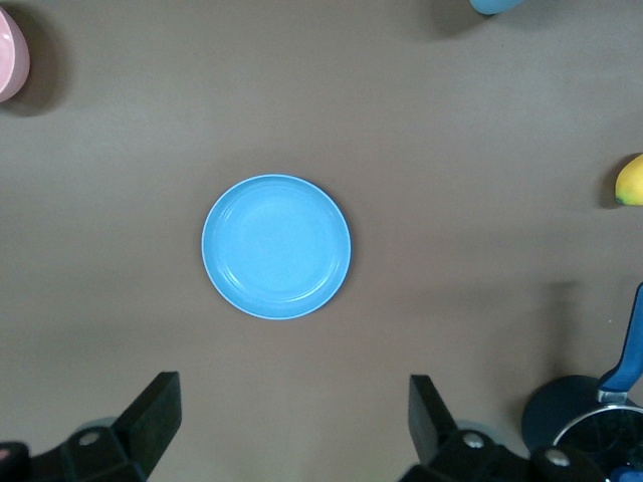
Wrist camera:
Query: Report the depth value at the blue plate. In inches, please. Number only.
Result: 21.3
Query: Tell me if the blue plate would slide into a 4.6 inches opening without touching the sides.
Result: No
